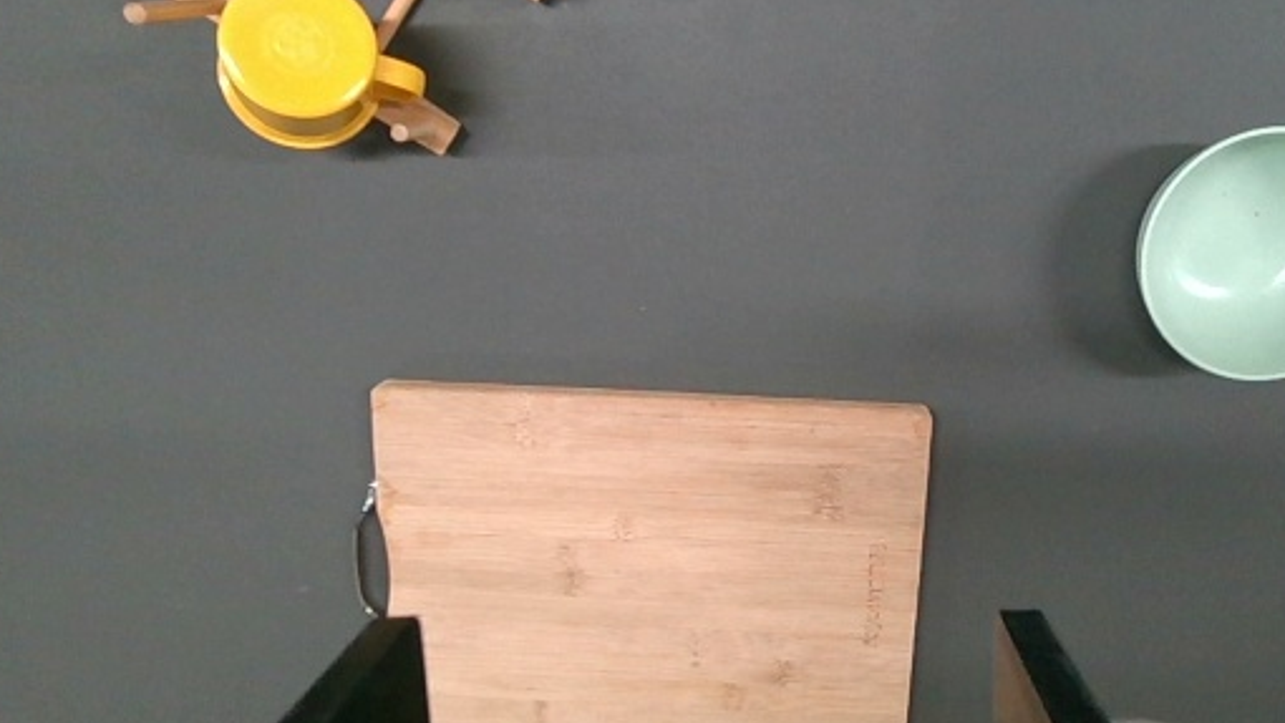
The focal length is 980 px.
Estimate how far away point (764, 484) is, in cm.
58.3
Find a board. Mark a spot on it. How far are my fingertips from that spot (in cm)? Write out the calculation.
Where the fingertips would meet: pixel (714, 676), depth ≈ 16.4 cm
Board: pixel (636, 573), depth ≈ 59.7 cm
Ahead = object depth - fingertip depth = 59.7 - 16.4 = 43.3 cm
Right of the fingertips ≈ -7.5 cm
Down from the fingertips ≈ 10.0 cm
Distance = √(ahead² + right² + down²) = √(43.3² + (-7.5)² + 10.0²) = 45.1 cm
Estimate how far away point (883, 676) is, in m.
0.61
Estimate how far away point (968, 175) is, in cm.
55.7
